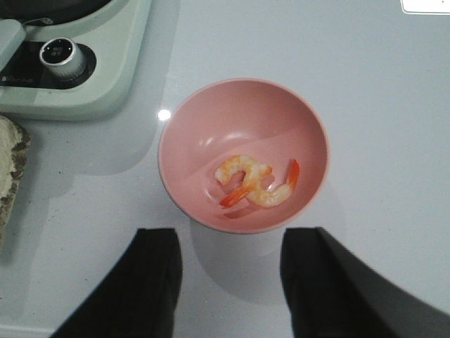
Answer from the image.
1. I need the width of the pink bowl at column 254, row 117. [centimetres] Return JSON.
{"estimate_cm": 13.3}
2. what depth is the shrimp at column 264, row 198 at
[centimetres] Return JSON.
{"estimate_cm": 29.6}
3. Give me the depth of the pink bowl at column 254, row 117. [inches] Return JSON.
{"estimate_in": 12.5}
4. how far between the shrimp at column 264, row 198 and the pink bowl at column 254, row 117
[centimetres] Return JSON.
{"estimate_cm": 7.5}
